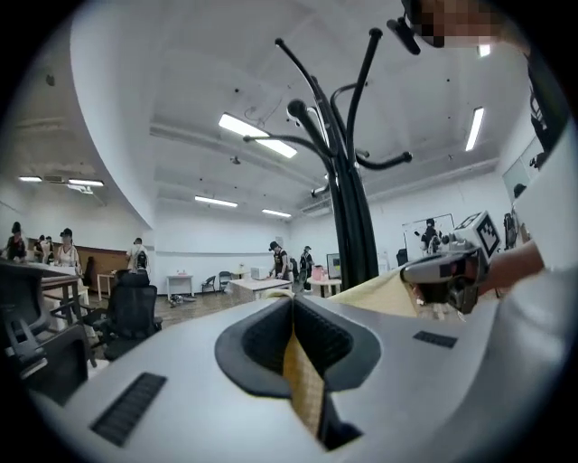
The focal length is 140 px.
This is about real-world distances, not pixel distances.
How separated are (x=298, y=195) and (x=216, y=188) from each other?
2779 mm

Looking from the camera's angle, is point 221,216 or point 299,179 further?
point 221,216

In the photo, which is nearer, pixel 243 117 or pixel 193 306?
pixel 243 117

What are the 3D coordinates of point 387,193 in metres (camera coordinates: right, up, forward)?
(2.773, 1.075, 3.264)

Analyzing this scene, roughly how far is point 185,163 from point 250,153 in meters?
1.66

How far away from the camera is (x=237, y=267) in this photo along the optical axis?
16.082 feet

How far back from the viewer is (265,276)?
2.79 meters

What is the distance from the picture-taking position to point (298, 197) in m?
4.97

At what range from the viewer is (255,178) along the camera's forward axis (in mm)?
3619

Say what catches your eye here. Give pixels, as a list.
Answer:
- yellow fabric (302, 380)

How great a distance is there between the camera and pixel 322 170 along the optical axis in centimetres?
365.5

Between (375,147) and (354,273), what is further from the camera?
(375,147)

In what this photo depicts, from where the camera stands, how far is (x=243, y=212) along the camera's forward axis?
5.25 metres

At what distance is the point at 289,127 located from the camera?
2281 millimetres

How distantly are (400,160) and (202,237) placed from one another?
515.5 centimetres

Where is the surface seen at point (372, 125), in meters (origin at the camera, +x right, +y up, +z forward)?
(1.740, 2.218, 2.148)

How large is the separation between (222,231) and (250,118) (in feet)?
12.79

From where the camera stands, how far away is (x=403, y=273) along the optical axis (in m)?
0.16
